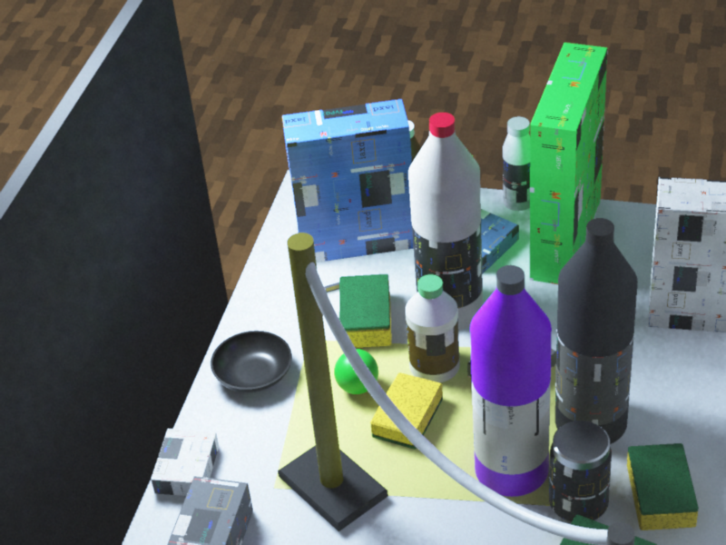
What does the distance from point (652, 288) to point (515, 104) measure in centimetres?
174.4

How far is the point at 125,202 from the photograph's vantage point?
6.427ft

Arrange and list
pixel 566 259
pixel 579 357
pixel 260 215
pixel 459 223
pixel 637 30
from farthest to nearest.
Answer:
pixel 637 30
pixel 260 215
pixel 566 259
pixel 459 223
pixel 579 357

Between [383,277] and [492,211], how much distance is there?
23.6 cm

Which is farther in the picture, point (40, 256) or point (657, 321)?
point (657, 321)

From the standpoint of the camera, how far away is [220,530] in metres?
1.63

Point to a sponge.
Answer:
(413,404)

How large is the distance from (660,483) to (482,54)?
2.20 metres

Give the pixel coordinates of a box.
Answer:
(351,178)

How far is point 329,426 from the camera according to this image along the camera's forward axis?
1639 millimetres

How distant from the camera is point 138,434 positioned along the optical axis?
2.10m

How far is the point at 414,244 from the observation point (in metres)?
1.85

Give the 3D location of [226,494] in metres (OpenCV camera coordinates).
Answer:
(-0.157, 0.255, 1.666)

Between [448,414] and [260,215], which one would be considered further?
[260,215]

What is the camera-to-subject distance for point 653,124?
3.43 meters

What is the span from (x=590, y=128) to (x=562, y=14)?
201.1cm

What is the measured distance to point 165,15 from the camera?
6.655ft

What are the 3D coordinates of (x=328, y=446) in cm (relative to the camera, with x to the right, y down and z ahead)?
(-3.9, 19.9, 165.9)

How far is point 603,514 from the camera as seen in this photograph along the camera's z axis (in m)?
1.67
